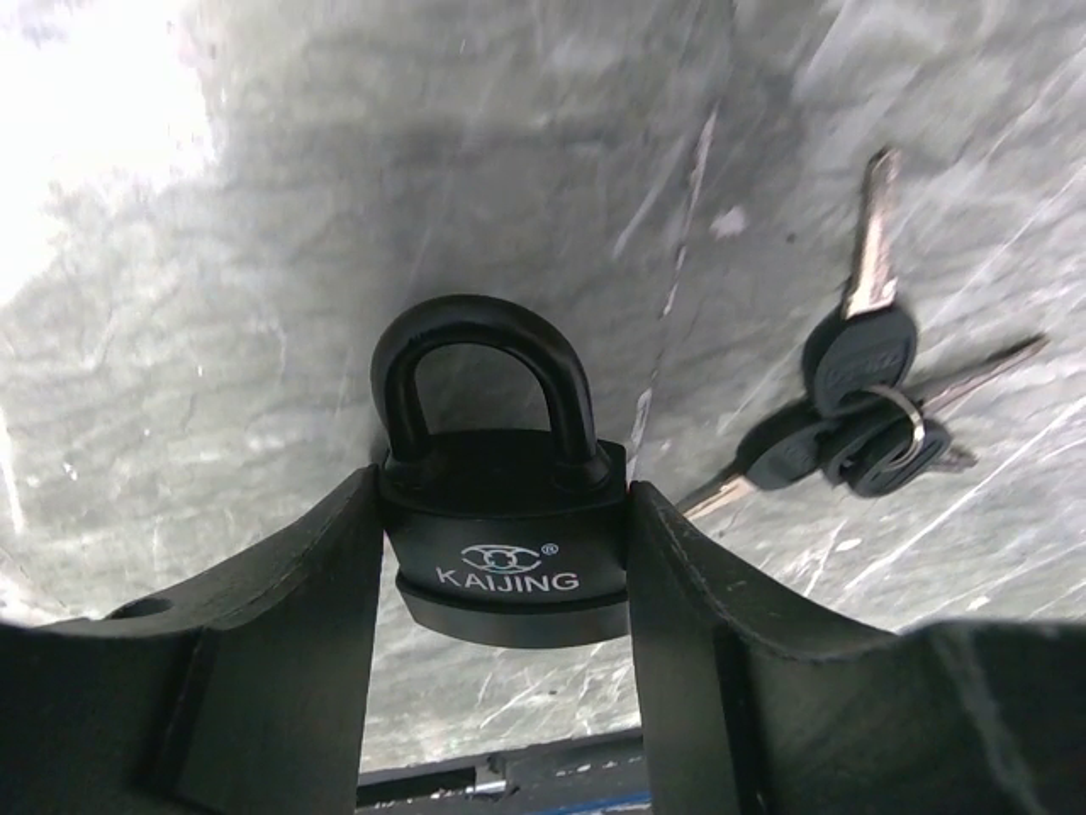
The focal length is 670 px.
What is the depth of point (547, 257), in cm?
12.3
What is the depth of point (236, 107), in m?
0.096
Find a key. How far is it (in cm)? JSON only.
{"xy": [861, 347], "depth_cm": 14.7}
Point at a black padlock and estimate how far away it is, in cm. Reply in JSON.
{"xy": [503, 518], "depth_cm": 12.8}
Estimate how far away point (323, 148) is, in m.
0.102
